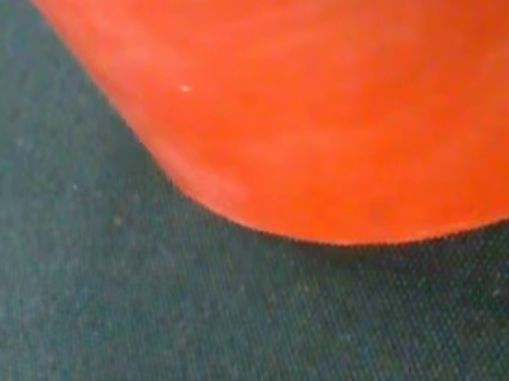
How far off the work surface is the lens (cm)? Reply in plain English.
It's 12 centimeters up.

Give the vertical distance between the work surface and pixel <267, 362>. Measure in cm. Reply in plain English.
It's 0 centimeters up.

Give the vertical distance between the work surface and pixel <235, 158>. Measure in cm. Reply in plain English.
Its height is 2 centimeters.

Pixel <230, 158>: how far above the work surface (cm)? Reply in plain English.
Its height is 2 centimeters.

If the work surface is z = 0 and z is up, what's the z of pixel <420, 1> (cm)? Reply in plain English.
It's 4 centimeters up.

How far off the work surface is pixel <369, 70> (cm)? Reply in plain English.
It's 3 centimeters up.

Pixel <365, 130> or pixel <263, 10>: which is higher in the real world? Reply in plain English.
It's pixel <263, 10>.

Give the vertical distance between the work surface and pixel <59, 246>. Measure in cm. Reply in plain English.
Its height is 0 centimeters.

